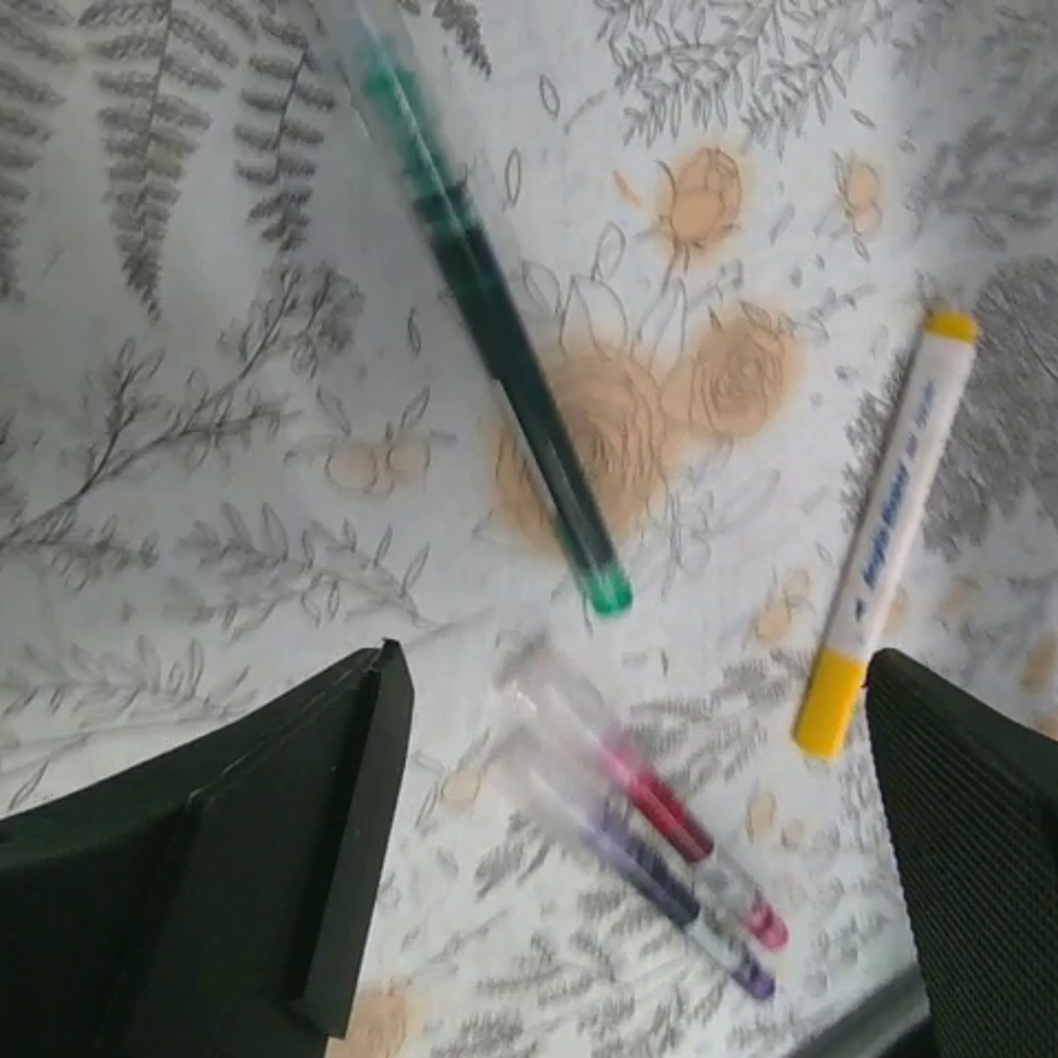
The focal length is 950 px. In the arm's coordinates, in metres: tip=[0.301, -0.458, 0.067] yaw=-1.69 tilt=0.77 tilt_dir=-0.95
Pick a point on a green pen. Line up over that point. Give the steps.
Green pen: at (391, 76)
Spot straight below the gripper: (480, 551)
Error right in the image ≈ -0.012 m
Error up in the image ≈ 0.085 m
Image right, in the arm's axes = (cos(yaw), sin(yaw)) = (cos(-1.69), sin(-1.69)) = (-0.119, -0.993)
Image up, in the arm's axes = (-sin(yaw), cos(yaw)) = (0.993, -0.119)
Move = error right × image right + error up × image up = -0.012 × (-0.119, -0.993) + 0.085 × (0.993, -0.119) = (0.086, 0.002) m
New position = tip + move = (0.301, -0.458) + (0.086, 0.002) = (0.387, -0.456) m
Length of the move = √(0.086² + 0.002²) = 0.086 m
Lined up before the move (within 0.02 m)? 0.086 ≥ 0.02, so no
